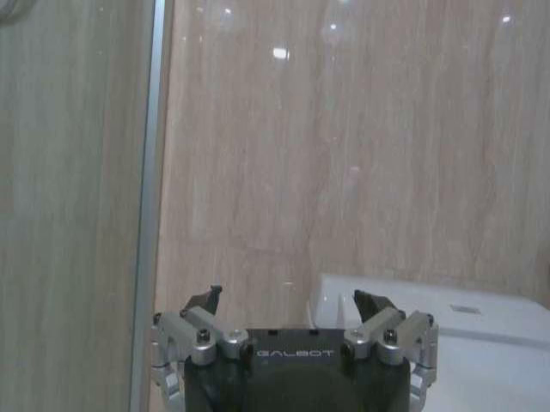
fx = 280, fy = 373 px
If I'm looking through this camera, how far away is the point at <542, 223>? Maybe 641 millimetres.
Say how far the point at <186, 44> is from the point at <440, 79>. Somewhere around 616 millimetres.
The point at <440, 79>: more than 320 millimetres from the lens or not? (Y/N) Y
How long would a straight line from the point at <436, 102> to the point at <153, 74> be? It comes to 672 millimetres.
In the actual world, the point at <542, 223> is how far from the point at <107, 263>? Somewhere around 1000 millimetres.
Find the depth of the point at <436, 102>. It's roughly 667 millimetres from the lens.
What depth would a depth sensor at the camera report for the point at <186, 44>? Maybe 679 millimetres.
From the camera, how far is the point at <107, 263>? 629 millimetres, roughly.
